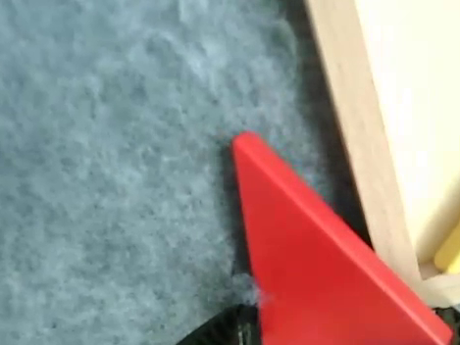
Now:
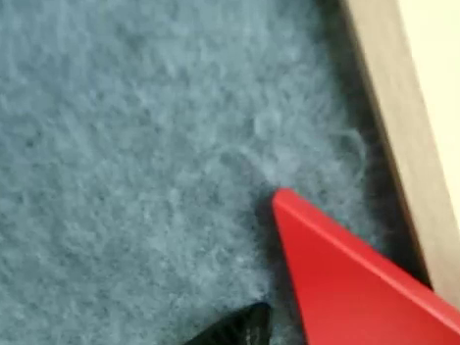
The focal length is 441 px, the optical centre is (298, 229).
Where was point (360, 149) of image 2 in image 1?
[290, 42]
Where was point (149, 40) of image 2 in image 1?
out of view
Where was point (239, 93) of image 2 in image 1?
out of view
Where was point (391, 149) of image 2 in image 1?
[319, 40]
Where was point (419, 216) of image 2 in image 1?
[346, 117]
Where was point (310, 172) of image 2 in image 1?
[239, 67]
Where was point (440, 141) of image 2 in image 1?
[374, 41]
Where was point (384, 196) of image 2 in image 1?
[317, 100]
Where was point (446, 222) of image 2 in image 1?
[374, 127]
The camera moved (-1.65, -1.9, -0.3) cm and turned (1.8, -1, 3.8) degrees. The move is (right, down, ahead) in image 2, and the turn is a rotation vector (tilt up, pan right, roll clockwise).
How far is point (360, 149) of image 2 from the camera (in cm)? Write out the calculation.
Match in image 1: (290, 42)
Lens distortion: small
With the camera's turn undone = (290, 42) rotated by (-1.8, 1, -3.8) degrees = (286, 59)
Disparity in y = 59 - 149 = -90 px
Pixels from centre = 59 - 229 = -170 px
Depth = (focal length * move down - pixels from centre * move ahead) / disparity = (441 * (-1.9) - (-170) * (-0.3)) / (-90) = (-837.9 - 51) / (-90) = -888.9 / (-90) = 9.9 cm
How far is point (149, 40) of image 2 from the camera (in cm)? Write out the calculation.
Match in image 1: out of view, so can't triangulate
Estimated depth ~ 9.3 cm
